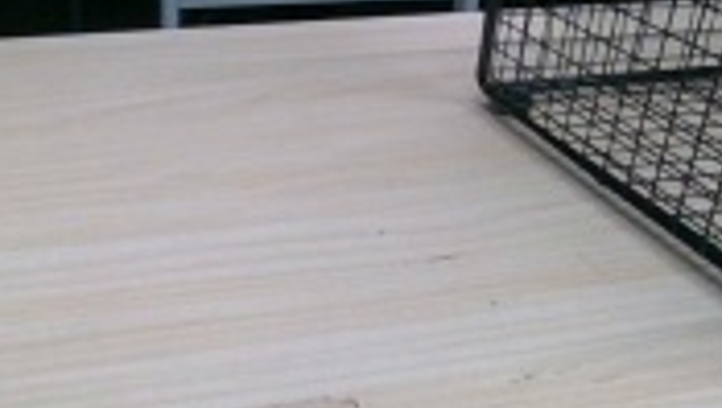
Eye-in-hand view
**5000 millimetres: is point <307, 2> farther than that from the camera?**
no

**300 millimetres: is point <179, 142> farther than that from the camera?**
yes

**400 millimetres: is point <616, 323> farther than that from the camera?**
no

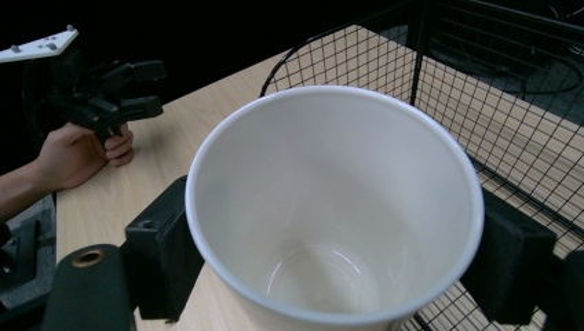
**100 millimetres: is point <101, 276> farther than that from the camera?**
no

**300 millimetres: is point <484, 108> farther than that from the camera?**
yes

**1100 millimetres: is point <243, 79> farther than that from the camera?**
no

